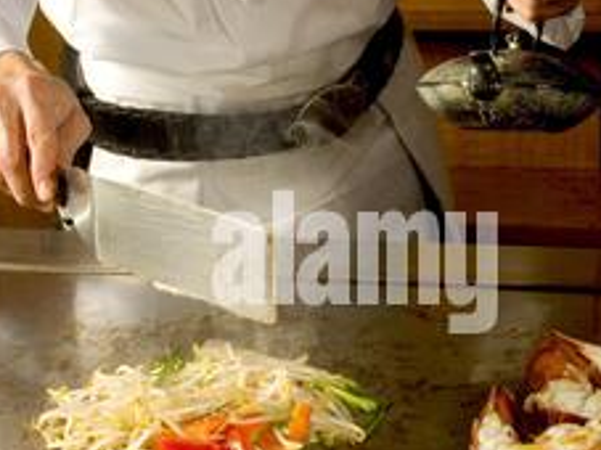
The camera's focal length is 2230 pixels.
### What's the camera's distance to the lobster shell at (544, 416)?
[1] 95 cm [2] 158 cm
[2]

